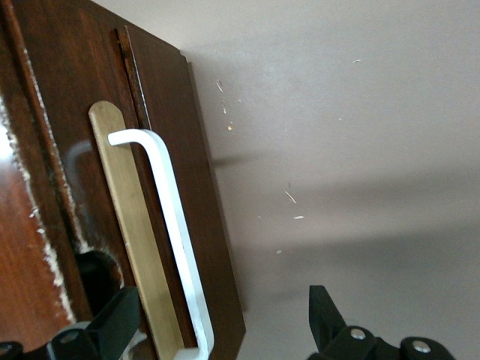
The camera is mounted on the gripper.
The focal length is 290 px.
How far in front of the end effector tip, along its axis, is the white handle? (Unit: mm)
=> 16 mm
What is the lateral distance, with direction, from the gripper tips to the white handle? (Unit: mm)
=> Left: 40 mm
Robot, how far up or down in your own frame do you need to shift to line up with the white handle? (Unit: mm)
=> Up: 79 mm
